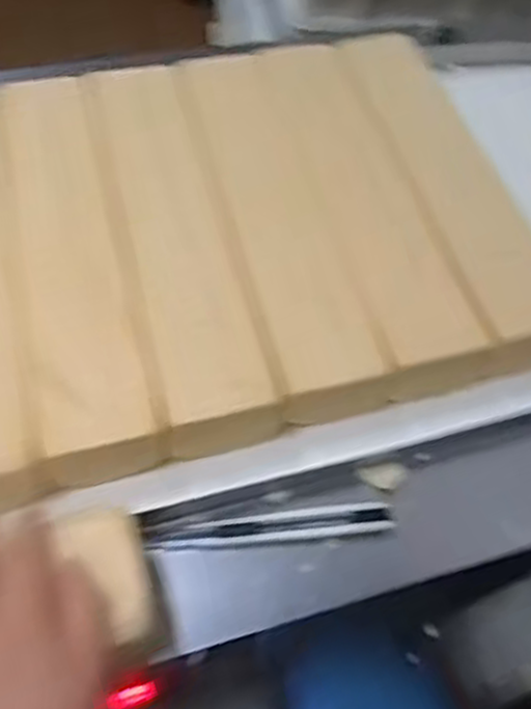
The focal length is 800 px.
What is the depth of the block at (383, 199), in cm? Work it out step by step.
Endpoints: (304, 45), (453, 373)
Physical span ≈ 30.1 cm
Span in the image = √((453 - 304)² + (373 - 45)²) = 360 px
Distance = focal length · physical span / span in the image = 800 · 30.1 / 360 = 66.9 cm
